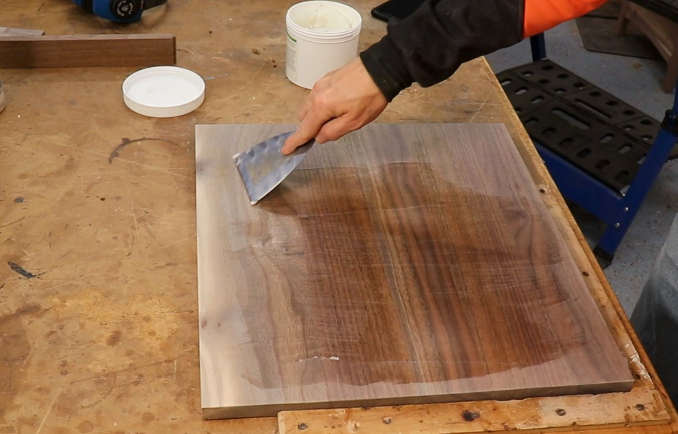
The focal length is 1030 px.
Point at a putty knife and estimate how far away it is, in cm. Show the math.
Position in the image: (267, 165)
Edge pixels: (244, 183), (314, 140)
Size in pixels = √((314 - 244)² + (183 - 140)²) = 82 px
Actual size ≈ 9.2 cm
Distance from the camera = focal length × actual size / size in pixels = 1030 × 9.2 / 82 = 115.6 cm
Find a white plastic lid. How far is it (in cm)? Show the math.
Position in the image: (164, 91)
Edge pixels: (123, 92), (204, 90)
Size in pixels = √((204 - 123)² + (92 - 90)²) = 81 px
Actual size ≈ 10.3 cm
Distance from the camera = focal length × actual size / size in pixels = 1030 × 10.3 / 81 = 131.0 cm
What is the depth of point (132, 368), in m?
0.981
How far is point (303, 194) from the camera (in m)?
1.149
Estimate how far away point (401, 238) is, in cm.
110.3
